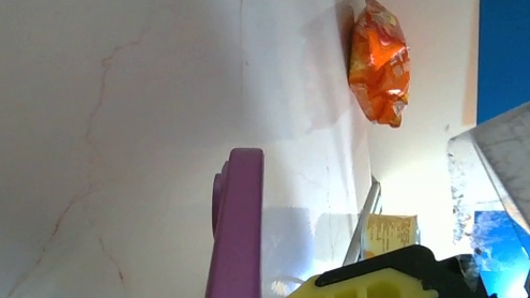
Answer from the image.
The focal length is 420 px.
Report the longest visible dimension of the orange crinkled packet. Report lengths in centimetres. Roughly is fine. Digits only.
13
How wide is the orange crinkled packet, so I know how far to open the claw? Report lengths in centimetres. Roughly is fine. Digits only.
6
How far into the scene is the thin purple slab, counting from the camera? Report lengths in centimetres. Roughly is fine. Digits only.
7
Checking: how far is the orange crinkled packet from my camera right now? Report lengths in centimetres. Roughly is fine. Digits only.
42
